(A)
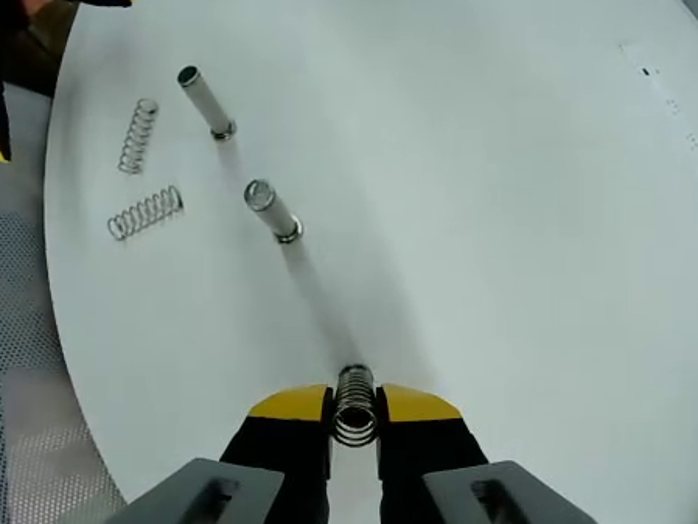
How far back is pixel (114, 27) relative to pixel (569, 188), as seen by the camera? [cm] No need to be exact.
about 3 centimetres
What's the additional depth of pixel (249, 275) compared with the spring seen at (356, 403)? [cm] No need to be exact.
about 5 centimetres
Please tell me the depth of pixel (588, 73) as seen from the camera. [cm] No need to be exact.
about 19 centimetres
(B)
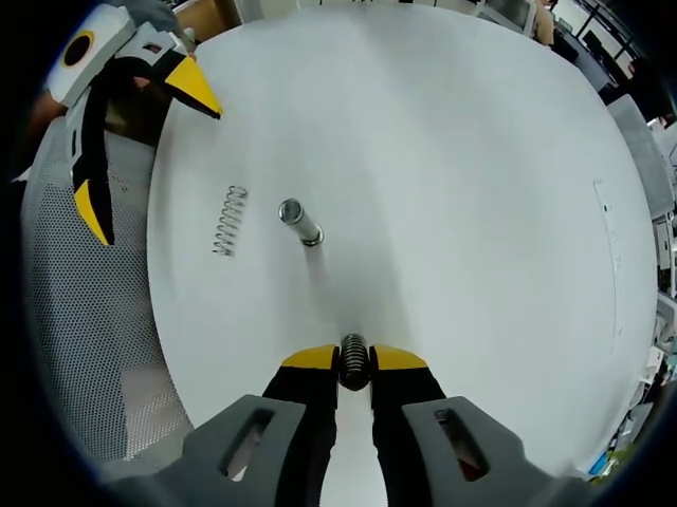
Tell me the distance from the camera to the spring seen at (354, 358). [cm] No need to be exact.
about 11 centimetres
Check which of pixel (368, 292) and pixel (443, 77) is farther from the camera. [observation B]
pixel (443, 77)
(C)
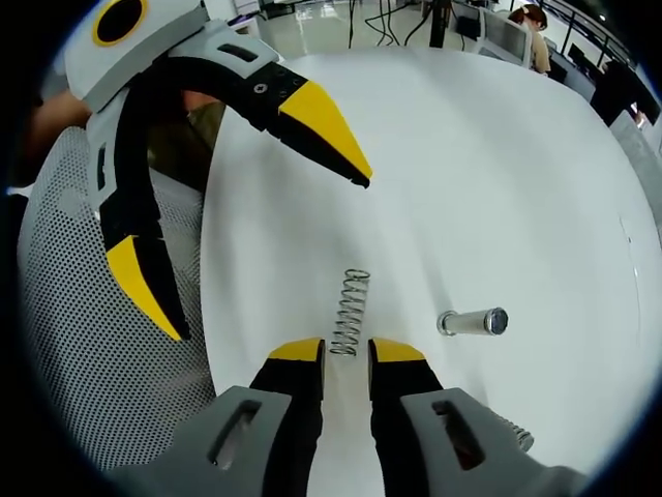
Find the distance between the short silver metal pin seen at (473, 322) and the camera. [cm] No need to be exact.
about 8 centimetres
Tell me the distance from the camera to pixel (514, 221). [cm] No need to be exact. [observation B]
about 15 centimetres
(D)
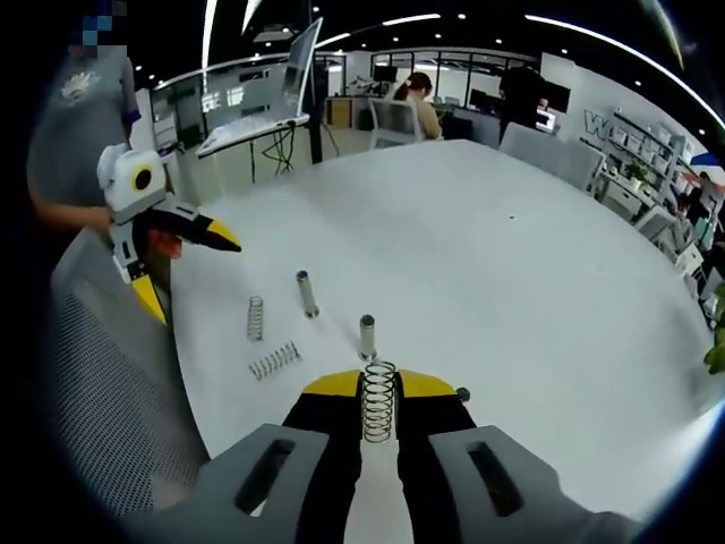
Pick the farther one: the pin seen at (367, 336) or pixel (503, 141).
pixel (503, 141)
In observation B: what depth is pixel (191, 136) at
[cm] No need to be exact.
about 17 centimetres
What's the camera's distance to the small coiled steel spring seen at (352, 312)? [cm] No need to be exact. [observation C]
about 13 centimetres
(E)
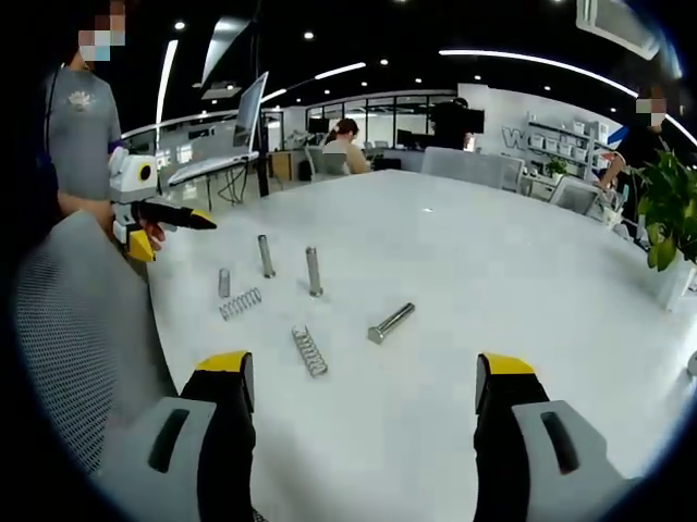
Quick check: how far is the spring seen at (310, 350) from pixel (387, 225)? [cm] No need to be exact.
about 32 centimetres
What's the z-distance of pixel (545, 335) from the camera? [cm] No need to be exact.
about 18 centimetres
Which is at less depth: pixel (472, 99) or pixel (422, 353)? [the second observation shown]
pixel (422, 353)
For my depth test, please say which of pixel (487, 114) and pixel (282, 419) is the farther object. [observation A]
pixel (487, 114)
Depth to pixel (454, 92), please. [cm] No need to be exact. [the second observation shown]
about 17 centimetres
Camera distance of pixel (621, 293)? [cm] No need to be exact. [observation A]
about 16 centimetres
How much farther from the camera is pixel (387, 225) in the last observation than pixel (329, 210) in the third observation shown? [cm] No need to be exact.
29 centimetres
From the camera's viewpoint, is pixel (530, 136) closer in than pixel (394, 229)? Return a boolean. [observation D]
false
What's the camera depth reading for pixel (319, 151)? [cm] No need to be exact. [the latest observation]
about 191 centimetres
